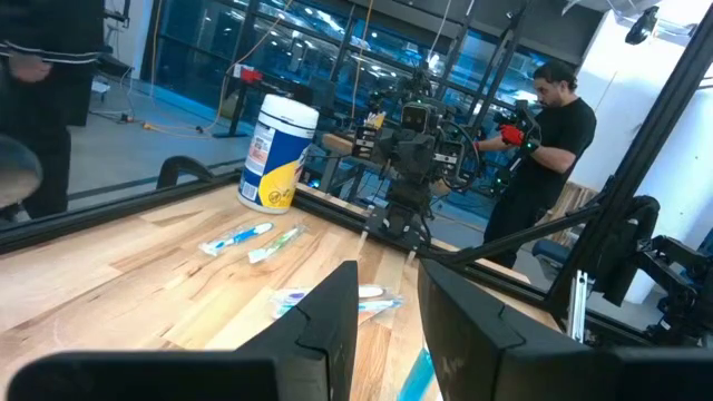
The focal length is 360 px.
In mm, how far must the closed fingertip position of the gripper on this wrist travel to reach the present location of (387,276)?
526

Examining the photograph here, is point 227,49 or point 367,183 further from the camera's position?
point 227,49

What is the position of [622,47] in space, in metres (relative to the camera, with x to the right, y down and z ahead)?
(2.720, -1.619, 3.680)

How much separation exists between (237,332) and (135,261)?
160 millimetres

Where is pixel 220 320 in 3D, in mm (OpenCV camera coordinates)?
(-147, 124, 382)

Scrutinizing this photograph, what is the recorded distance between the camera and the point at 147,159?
299.9 centimetres

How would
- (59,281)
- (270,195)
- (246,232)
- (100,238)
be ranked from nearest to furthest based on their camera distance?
(59,281), (100,238), (246,232), (270,195)

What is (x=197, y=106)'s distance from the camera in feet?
15.74

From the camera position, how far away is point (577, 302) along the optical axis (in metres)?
0.67

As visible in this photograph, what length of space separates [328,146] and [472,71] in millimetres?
2633

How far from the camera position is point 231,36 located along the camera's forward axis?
4539 millimetres

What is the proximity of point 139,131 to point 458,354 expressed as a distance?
422.2 centimetres

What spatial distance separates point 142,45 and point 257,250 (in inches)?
211.93

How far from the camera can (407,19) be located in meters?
4.01

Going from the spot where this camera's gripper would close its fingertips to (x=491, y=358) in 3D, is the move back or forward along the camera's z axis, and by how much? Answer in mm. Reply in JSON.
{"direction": "back", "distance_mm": 48}

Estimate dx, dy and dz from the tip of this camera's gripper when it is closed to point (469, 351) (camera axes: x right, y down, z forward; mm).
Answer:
(11, 10, -40)

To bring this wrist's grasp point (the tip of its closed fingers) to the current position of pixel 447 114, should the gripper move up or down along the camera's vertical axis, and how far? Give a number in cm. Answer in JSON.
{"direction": "up", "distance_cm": 18.0}

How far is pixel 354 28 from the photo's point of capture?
414.6cm

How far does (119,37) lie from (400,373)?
18.418 feet

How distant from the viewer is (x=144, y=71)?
4771 mm

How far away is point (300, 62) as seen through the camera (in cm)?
433.8

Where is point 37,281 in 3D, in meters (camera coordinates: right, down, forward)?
(-0.308, 0.074, 0.342)

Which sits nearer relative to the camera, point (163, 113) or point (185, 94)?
point (163, 113)

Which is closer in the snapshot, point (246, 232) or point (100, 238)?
point (100, 238)

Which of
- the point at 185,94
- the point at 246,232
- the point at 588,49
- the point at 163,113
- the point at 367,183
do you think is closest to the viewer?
the point at 246,232

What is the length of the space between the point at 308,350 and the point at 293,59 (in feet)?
15.44

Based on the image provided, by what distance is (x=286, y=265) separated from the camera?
1.771ft
